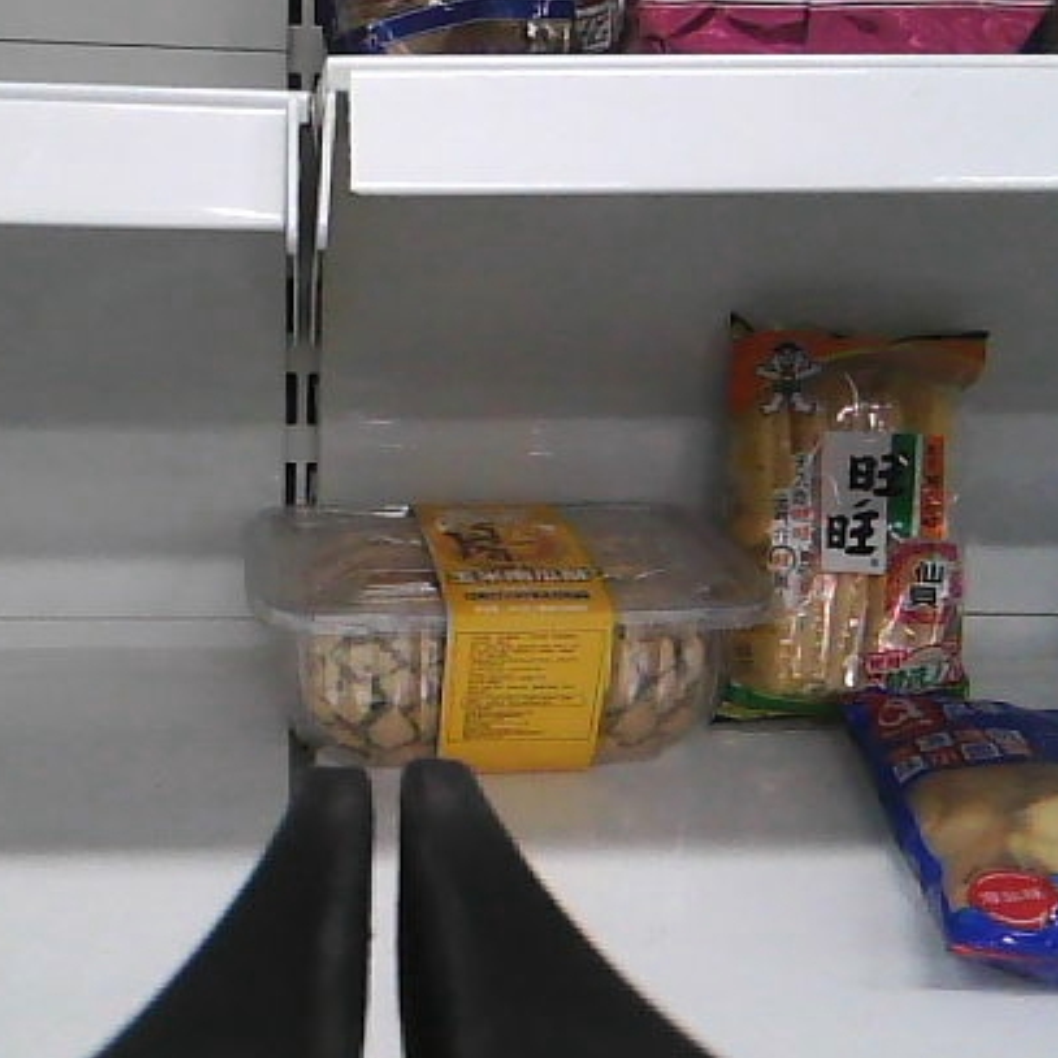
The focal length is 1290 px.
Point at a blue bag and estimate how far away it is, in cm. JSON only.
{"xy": [1030, 843], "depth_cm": 49.0}
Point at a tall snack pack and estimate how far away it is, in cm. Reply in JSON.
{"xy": [851, 516], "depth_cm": 64.4}
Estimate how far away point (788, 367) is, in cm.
64.7
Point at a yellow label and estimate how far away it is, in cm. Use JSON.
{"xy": [497, 632], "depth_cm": 55.2}
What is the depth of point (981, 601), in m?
0.739
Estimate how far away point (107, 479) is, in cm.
68.8
